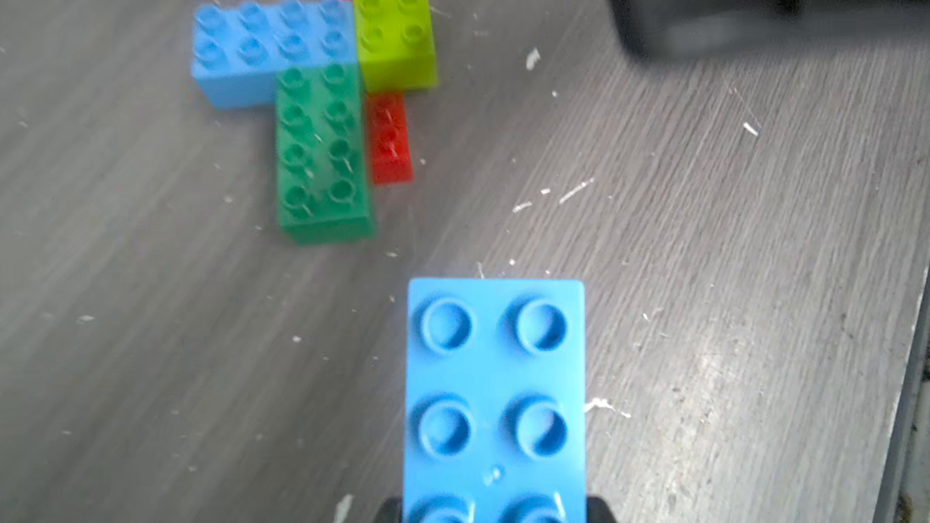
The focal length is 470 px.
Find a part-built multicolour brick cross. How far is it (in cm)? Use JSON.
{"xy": [320, 148], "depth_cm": 18.2}
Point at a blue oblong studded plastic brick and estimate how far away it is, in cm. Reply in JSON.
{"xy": [496, 410], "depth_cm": 8.2}
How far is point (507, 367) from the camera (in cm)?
8.3
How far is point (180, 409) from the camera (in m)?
0.179
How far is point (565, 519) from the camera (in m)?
0.079
